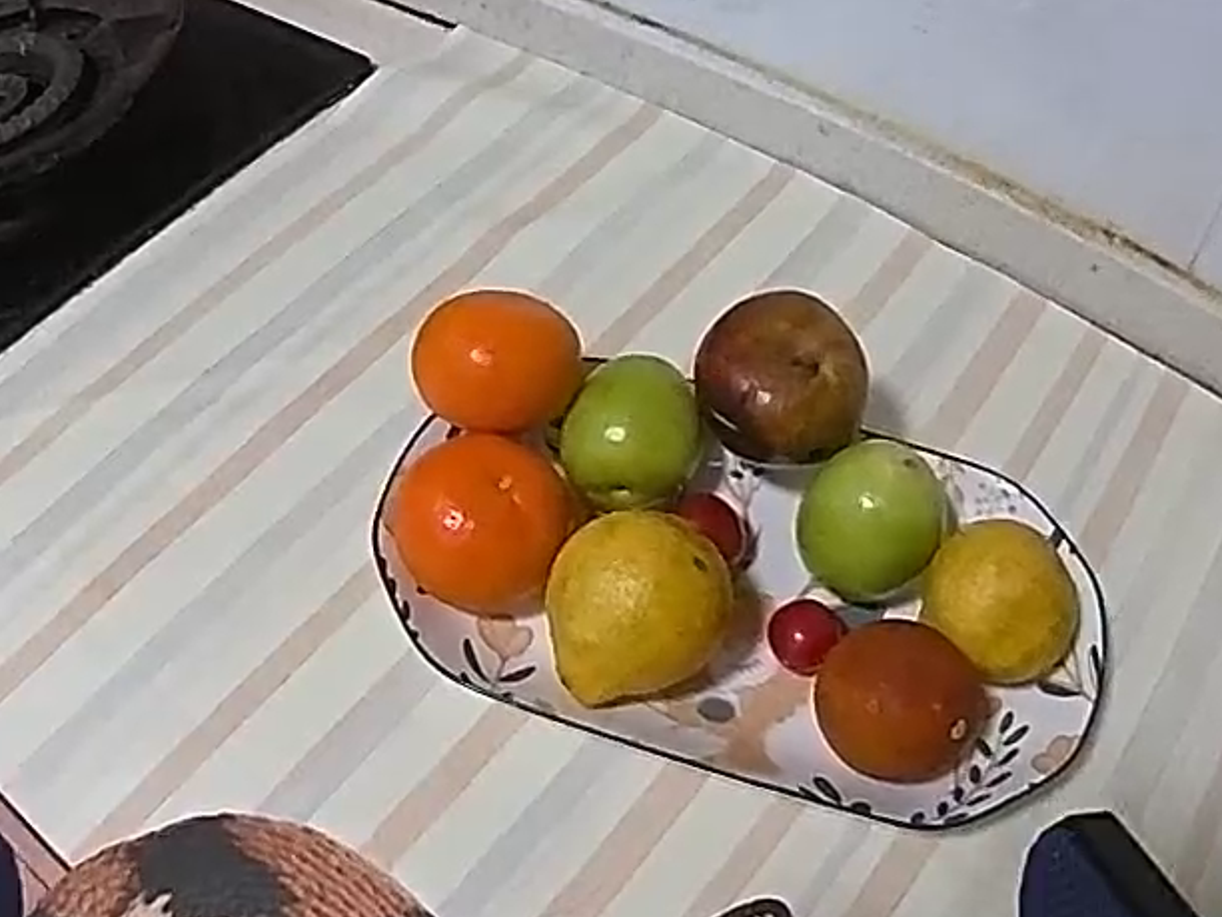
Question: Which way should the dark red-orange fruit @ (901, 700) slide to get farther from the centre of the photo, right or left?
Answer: right

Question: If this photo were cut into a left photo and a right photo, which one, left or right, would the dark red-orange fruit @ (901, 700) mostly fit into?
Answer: right

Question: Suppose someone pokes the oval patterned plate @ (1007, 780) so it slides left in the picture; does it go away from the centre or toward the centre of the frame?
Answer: toward the centre

